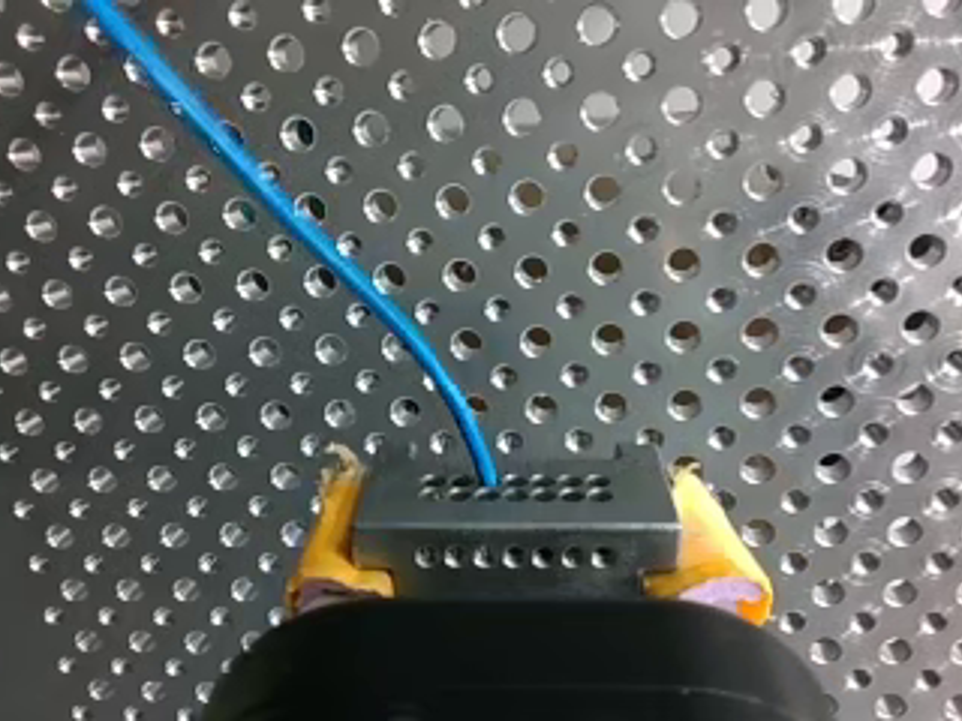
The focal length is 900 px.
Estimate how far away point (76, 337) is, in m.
0.270
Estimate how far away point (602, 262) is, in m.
0.247
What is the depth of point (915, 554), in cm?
25.9
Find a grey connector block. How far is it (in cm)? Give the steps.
Position in the image: (560, 533)
Opposite edges: (356, 521), (677, 521)
Size in the image = 677 − 356 = 321 px
Physical size ≈ 4.3 cm
Distance = focal length × physical size / size in the image = 900 × 4.3 / 321 = 12.1 cm
